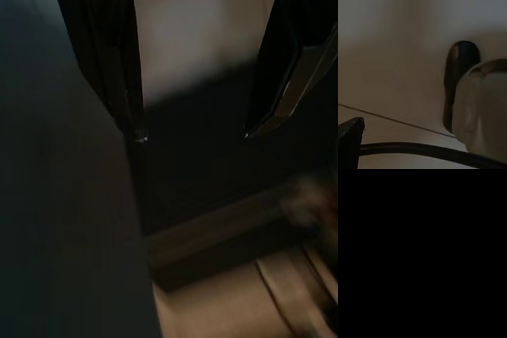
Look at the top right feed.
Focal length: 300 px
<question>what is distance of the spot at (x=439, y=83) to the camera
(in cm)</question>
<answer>59.5 cm</answer>
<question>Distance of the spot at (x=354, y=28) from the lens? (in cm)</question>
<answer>57.4 cm</answer>
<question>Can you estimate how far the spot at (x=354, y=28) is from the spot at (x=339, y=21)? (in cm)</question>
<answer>3.0 cm</answer>
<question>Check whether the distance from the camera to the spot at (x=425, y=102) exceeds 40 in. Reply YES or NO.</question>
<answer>NO</answer>
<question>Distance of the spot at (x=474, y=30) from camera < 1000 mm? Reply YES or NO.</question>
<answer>YES</answer>
